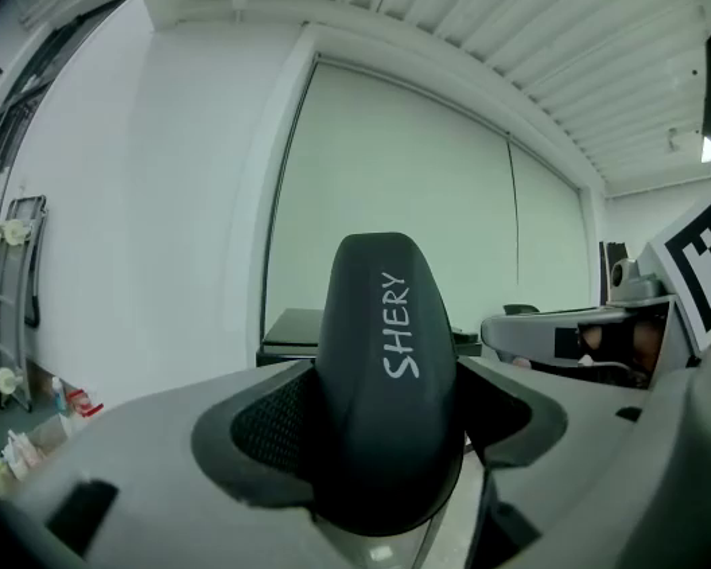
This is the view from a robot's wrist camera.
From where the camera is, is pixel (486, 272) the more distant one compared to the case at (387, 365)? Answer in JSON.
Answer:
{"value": true}
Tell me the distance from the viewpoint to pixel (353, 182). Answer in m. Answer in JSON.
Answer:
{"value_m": 1.045}
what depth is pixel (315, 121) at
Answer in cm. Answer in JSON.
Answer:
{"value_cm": 97.8}
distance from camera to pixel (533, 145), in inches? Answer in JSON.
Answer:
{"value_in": 54.9}
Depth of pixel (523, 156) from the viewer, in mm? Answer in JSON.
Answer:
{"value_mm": 1414}
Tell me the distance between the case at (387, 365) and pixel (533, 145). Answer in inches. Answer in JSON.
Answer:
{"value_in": 109.2}
